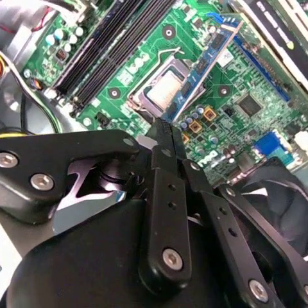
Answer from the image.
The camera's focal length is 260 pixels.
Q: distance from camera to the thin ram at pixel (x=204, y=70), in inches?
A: I'd say 7 in.
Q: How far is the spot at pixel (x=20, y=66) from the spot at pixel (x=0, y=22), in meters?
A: Just about 0.04 m.
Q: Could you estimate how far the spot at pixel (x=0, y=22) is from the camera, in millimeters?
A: It's 231 mm away.
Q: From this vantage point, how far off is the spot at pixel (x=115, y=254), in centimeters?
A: About 7 cm from the camera.
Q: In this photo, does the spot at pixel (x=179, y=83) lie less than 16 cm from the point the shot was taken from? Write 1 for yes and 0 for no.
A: 0
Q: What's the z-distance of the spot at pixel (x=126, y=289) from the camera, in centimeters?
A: Maybe 6 cm.
